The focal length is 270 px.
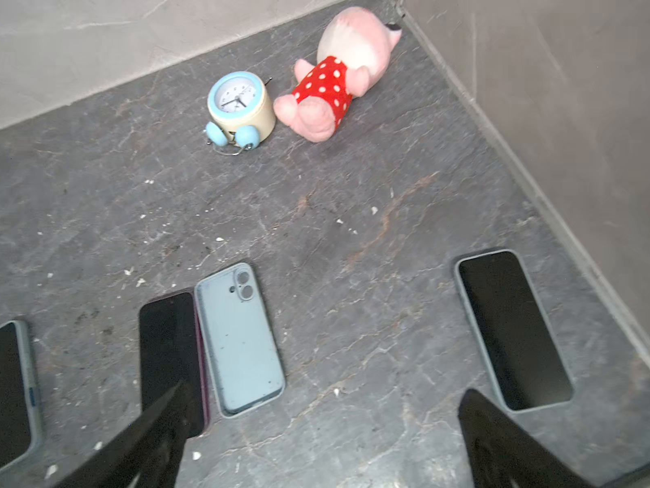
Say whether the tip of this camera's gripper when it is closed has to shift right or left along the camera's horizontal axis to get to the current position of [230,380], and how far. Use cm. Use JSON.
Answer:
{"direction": "left", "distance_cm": 10.5}

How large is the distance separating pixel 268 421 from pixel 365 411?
0.338ft

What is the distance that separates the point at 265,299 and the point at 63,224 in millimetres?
324

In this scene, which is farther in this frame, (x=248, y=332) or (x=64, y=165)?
(x=64, y=165)

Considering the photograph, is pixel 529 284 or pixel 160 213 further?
pixel 160 213

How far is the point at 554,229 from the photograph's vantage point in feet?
1.079

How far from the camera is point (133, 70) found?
19.03 inches

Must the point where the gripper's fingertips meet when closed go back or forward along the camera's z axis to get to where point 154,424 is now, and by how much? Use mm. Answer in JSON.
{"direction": "back", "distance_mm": 20}

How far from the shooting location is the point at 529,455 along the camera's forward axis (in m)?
0.063

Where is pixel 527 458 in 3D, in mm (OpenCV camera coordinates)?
(47, 47, 63)

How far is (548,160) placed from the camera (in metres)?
0.356

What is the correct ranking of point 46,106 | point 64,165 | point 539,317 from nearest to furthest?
point 539,317 < point 64,165 < point 46,106

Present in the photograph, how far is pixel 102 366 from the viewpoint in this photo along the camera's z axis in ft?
1.060

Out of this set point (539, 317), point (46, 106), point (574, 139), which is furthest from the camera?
point (46, 106)

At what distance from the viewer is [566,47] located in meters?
0.300

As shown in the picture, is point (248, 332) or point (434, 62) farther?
point (434, 62)

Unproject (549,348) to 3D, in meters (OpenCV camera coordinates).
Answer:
(0.230, 0.100, 0.279)

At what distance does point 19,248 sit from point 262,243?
0.353 meters

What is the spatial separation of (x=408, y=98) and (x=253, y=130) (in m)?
0.233

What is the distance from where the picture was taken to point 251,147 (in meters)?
0.375

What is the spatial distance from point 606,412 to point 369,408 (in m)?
0.229

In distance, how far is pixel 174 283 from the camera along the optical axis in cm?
34.9

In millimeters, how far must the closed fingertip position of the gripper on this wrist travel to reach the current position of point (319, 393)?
222

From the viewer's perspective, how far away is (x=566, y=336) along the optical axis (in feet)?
0.951

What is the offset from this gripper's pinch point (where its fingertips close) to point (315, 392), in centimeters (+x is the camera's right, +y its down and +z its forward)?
(-0.9, 9.9, 19.9)

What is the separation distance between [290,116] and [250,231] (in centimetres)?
15.4

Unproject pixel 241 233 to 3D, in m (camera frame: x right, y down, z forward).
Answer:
(-0.111, -0.013, 0.363)
